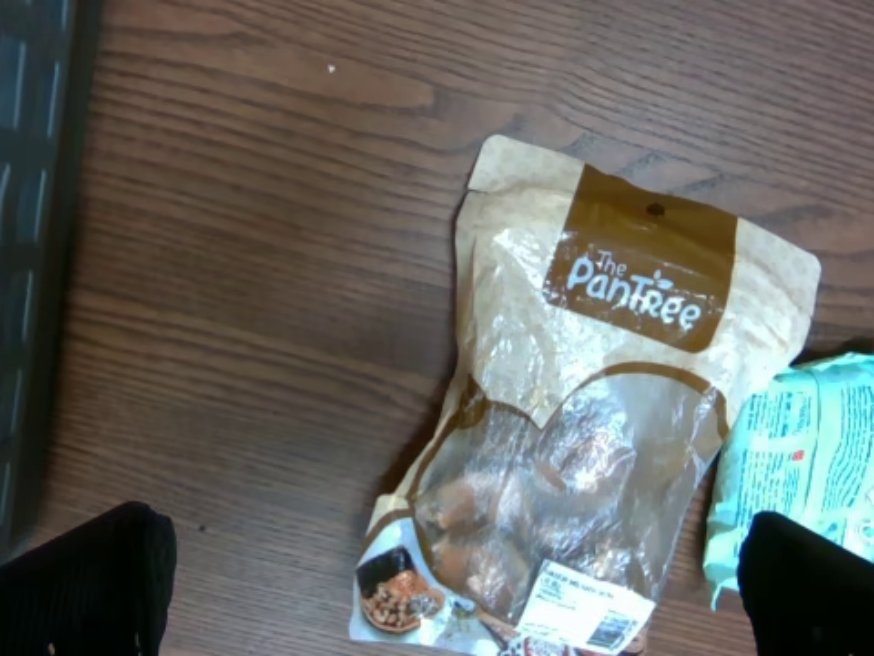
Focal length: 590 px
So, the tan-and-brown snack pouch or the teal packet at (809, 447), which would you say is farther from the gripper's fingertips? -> the teal packet
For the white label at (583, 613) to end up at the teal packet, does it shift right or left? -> right
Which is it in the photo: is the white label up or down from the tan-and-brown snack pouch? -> down
